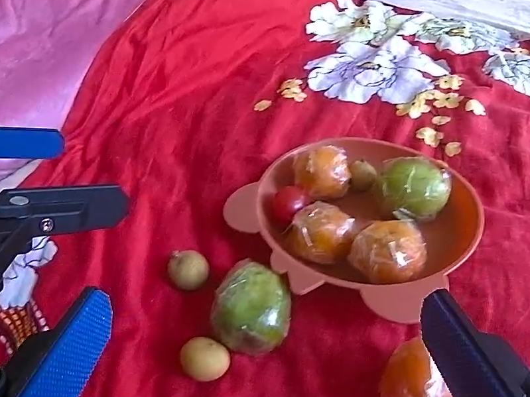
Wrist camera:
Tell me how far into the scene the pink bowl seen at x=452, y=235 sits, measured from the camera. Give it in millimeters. 236 mm
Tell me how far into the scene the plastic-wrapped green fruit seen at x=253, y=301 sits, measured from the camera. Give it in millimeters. 209 mm
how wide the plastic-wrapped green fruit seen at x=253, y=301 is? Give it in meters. 0.042 m
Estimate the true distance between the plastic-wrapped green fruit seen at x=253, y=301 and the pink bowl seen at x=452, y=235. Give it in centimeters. 13.0 cm
